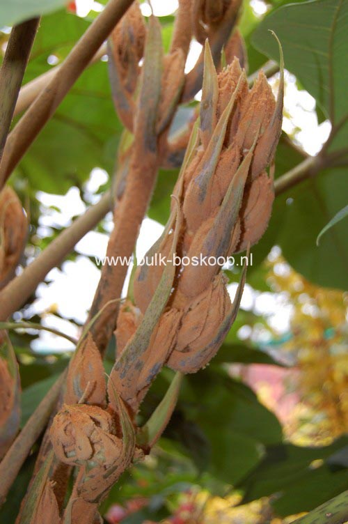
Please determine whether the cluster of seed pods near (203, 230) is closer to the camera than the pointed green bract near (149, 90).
Yes

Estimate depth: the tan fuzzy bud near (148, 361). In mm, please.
243mm

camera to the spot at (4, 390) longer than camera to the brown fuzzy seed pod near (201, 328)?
Yes

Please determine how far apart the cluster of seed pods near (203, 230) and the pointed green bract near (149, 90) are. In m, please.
0.083m

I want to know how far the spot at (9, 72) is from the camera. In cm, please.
24.0cm

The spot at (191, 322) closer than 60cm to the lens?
Yes

